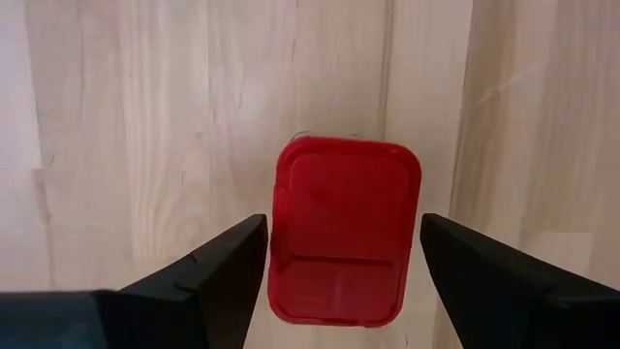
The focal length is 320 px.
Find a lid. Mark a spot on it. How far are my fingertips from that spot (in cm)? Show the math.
Where the fingertips would meet: at (341, 232), depth ~ 11.0 cm
Lid: at (347, 179), depth ~ 10.1 cm
Forward = object depth - fingertip depth = 10.1 - 11.0 = -0.9 cm
Right of the fingertips ~ 0.1 cm
Down from the fingertips ~ -1.8 cm
Distance = sqrt(forward**2 + right**2 + down**2) = sqrt((-0.9)**2 + 0.1**2 + (-1.8)**2) = 2.0 cm
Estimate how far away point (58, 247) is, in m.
0.183
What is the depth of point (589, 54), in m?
0.182
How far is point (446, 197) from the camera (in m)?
0.192
